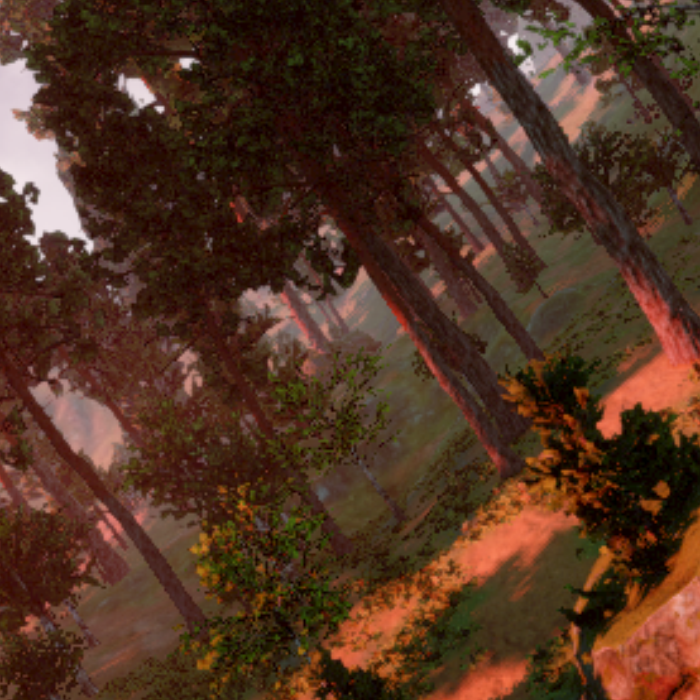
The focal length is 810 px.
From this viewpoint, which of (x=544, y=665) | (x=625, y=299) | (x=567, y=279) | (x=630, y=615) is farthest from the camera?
(x=567, y=279)

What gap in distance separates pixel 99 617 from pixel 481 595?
33488mm

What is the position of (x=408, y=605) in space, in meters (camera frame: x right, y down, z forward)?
(1.66, 7.42, 23.31)

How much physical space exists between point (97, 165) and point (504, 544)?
75.6 feet

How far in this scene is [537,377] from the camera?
12.5m

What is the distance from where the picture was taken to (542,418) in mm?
13347

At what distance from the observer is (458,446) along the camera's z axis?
35.2 m

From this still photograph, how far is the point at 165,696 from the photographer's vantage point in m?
30.3

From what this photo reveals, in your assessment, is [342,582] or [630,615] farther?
[342,582]

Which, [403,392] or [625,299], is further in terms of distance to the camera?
[403,392]

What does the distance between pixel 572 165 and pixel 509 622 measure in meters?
13.3

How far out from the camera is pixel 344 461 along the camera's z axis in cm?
4767

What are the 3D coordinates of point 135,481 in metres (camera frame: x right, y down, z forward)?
(-10.65, 6.55, 39.64)

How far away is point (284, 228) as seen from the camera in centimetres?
2910

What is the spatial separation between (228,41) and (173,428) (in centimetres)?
2289

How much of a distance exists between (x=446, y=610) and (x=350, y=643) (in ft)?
12.0

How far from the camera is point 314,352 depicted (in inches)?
2921

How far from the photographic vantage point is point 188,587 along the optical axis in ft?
148

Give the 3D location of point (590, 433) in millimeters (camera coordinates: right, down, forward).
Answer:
(4116, 1457, 13972)

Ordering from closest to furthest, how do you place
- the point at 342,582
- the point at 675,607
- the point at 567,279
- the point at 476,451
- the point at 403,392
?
the point at 675,607 → the point at 342,582 → the point at 476,451 → the point at 567,279 → the point at 403,392

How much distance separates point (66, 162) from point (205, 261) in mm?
40827

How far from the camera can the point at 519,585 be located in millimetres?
20377

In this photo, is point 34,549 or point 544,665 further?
point 34,549
